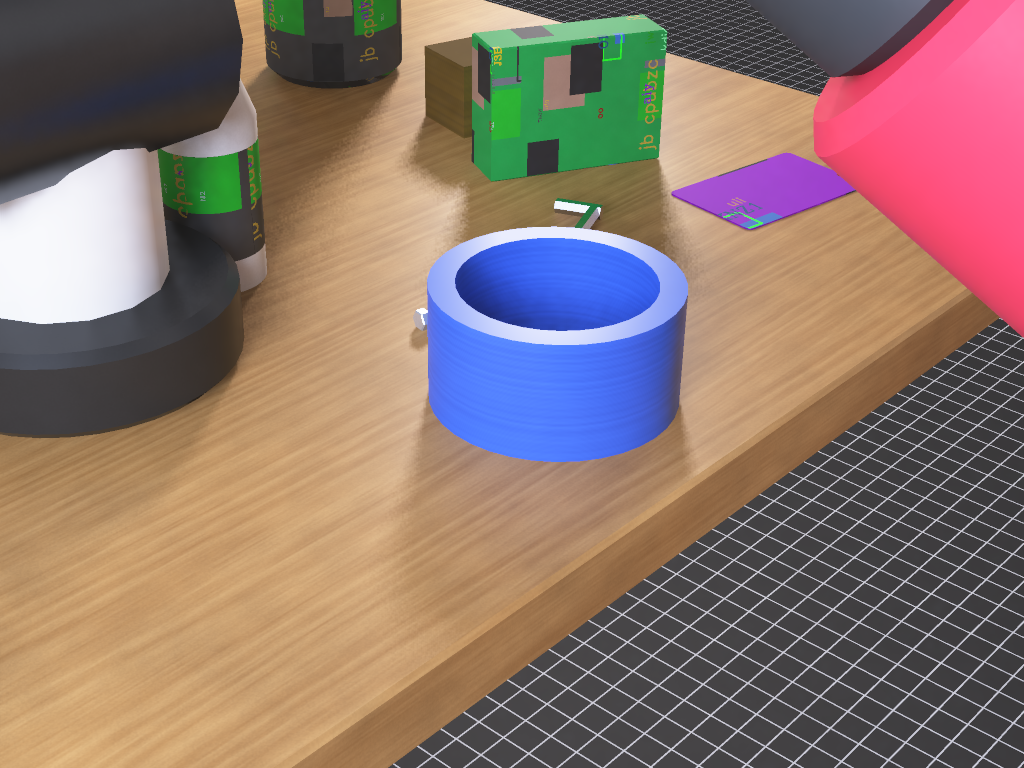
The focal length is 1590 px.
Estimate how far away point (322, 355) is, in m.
0.635
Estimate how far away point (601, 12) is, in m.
2.994
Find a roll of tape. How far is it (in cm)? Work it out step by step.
Position in the image: (549, 370)
Opposite edges: (428, 344), (683, 344)
Size in pixels = 683 - 428 = 255 px
True size ≈ 9.3 cm
Distance = focal length · true size / size in pixels = 1590 · 9.3 / 255 = 58.0 cm
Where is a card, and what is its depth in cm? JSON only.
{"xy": [766, 190], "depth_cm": 78.2}
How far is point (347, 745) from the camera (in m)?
0.457
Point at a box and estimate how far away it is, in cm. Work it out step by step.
Position in the image: (567, 96)
Opposite edges: (472, 108), (663, 87)
Size in pixels = √((663 - 472)² + (108 - 87)²) = 192 px
True size ≈ 9.7 cm
Distance = focal length · true size / size in pixels = 1590 · 9.7 / 192 = 80.3 cm
